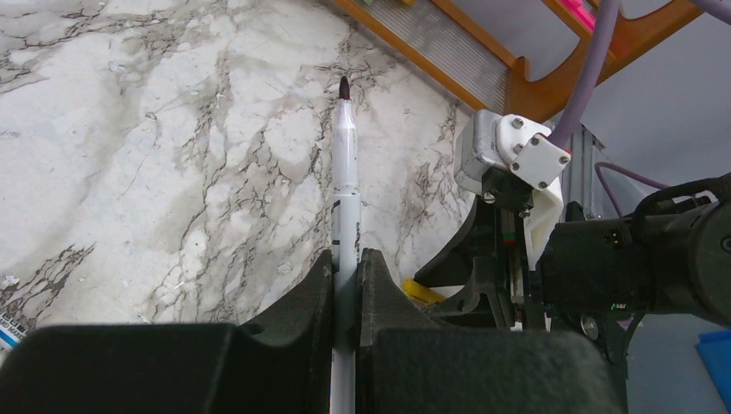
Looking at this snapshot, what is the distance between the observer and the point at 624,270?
0.205 m

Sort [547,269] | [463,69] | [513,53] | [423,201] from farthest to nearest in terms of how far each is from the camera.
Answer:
[513,53], [463,69], [423,201], [547,269]

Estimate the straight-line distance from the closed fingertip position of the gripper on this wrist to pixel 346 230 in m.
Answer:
0.033

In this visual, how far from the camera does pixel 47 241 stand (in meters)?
0.205

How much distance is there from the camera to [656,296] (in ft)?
0.653

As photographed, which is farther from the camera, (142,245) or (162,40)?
(162,40)

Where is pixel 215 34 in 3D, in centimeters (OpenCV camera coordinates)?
(-13.6, -15.7, 32.9)

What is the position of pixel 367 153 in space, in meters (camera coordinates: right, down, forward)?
(-0.001, -0.057, 0.365)

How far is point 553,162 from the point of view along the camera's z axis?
152mm

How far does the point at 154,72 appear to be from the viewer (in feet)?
0.925

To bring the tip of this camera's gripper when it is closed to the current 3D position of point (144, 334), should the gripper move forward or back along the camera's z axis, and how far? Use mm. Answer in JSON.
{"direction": "back", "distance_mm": 116}

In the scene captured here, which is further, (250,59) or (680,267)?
(250,59)

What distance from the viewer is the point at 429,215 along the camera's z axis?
0.375 m

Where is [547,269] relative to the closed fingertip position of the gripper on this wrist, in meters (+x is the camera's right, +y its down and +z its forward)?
(0.112, 0.015, 0.068)

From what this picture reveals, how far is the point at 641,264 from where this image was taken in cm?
20.2

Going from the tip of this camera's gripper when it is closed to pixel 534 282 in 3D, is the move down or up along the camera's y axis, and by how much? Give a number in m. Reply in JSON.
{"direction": "down", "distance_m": 0.020}

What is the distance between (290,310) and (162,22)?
0.321 metres

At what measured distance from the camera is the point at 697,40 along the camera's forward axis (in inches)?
20.80

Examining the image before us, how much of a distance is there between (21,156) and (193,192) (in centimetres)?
9.3

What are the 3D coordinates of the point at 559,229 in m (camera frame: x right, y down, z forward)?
(0.116, 0.011, 0.227)

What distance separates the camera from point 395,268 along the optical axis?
1.062ft

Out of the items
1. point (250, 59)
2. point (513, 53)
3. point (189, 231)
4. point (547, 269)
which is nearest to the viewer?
point (547, 269)

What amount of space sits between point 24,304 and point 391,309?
0.210 meters

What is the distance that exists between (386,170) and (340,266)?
0.850ft

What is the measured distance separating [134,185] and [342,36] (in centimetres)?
28.5

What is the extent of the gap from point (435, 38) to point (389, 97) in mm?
159

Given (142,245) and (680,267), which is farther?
(142,245)
